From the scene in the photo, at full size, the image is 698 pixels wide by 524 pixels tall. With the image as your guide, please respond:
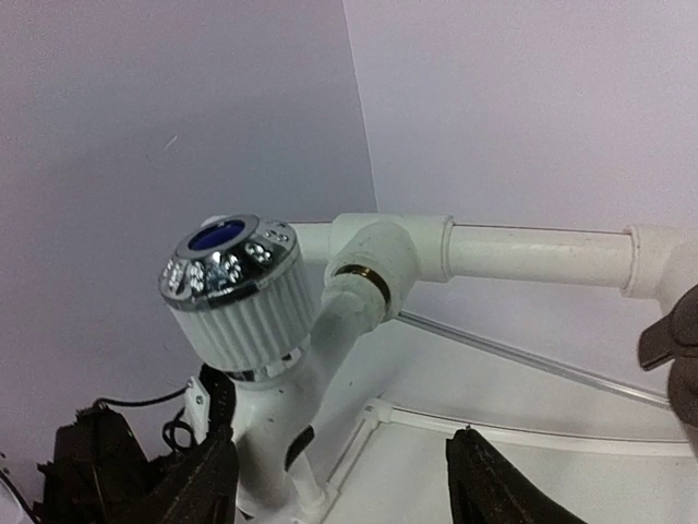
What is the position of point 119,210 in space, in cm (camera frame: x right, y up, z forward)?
(-28.3, 6.7, 42.1)

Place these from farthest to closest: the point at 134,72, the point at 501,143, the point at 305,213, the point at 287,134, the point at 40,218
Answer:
the point at 305,213
the point at 287,134
the point at 501,143
the point at 134,72
the point at 40,218

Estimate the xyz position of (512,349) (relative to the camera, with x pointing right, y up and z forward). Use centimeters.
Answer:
(31.8, -16.2, 63.8)

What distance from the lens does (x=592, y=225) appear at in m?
0.460

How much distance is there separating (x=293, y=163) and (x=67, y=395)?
499 mm

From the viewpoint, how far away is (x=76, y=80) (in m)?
0.341

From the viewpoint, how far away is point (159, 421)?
1.675 feet

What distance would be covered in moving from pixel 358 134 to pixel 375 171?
0.081 metres

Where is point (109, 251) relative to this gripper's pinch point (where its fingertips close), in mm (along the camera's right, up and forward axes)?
(-301, 65, 329)

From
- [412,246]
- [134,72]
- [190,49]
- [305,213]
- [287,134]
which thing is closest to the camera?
[412,246]

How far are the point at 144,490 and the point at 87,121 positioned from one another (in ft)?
1.338

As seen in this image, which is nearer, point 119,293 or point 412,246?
point 412,246

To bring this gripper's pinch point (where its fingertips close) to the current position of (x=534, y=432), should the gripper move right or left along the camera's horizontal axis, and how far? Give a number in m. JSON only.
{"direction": "right", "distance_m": 0.269}

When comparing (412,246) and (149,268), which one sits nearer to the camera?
(412,246)

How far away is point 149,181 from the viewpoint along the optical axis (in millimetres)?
443

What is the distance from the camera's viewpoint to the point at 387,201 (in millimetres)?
732

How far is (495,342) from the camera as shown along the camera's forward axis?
2.209 ft

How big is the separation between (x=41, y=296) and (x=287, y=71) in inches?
19.25

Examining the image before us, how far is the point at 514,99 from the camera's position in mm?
470

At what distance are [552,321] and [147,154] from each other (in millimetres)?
676

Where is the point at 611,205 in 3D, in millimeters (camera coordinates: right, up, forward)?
(379, 80, 429)

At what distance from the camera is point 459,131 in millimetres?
557

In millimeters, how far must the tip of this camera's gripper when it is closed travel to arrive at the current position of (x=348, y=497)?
425

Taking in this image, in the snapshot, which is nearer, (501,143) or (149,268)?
(149,268)

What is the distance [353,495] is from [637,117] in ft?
2.030

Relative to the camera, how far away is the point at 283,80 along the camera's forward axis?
54.8 cm

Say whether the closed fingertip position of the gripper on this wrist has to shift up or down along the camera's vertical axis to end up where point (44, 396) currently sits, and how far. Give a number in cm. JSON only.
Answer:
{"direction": "down", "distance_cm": 12.9}
